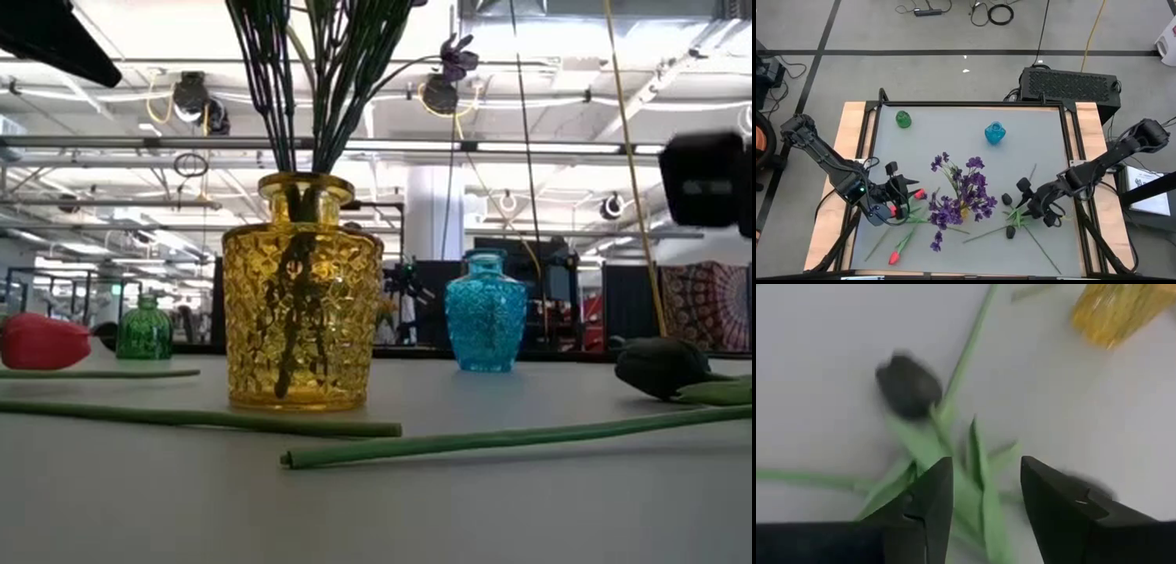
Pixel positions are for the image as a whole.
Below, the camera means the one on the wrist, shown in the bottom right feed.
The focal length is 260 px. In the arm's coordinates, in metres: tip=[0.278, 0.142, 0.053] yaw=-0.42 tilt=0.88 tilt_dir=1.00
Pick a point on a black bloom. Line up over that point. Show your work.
Black bloom: pixel (908, 386)
Going straight down, the gripper lands at: (963, 494)
Error right in the picture ≈ -0.039 m
Error up in the picture ≈ 0.060 m
Picture right, in the arm's axes = (cos(yaw), sin(yaw)) = (cos(-0.42), sin(-0.42)) = (0.913, -0.408)
Picture up, in the arm's axes = (-sin(yaw), cos(yaw)) = (0.408, 0.913)
Move = error right · picture right + error up · picture up = -0.039 · (0.913, -0.408) + 0.060 · (0.408, 0.913) = (-0.011, 0.071) m
New position = tip + move = (0.278, 0.142) + (-0.011, 0.071) = (0.267, 0.213) m
Length of the move = √((-0.011)² + 0.071²) = 0.072 m
Lined up already (within 0.02 m)? 0.072 ≥ 0.02, so no
